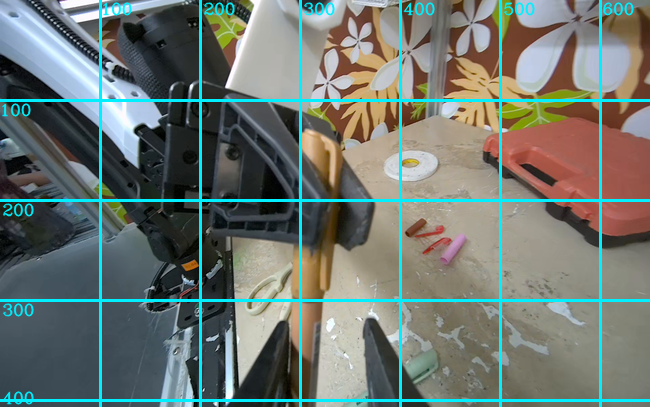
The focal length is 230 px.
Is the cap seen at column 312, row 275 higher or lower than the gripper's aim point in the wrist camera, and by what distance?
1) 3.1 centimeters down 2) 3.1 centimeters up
2
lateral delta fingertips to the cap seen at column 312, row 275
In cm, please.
0.3 centimeters to the left
